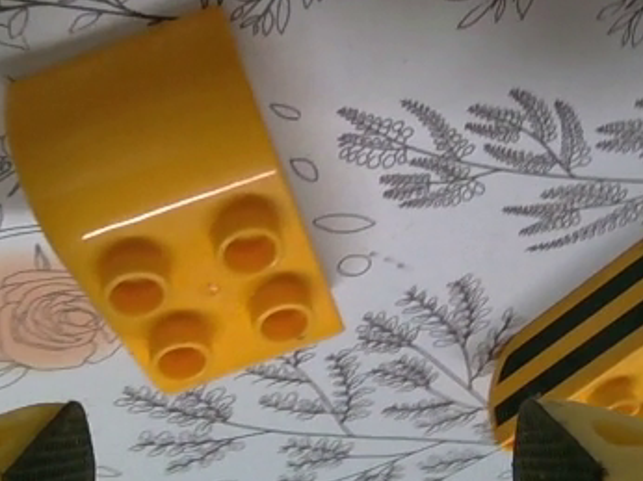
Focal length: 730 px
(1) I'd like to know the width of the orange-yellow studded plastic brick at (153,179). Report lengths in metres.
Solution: 0.03
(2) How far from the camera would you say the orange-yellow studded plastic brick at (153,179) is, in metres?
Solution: 0.09
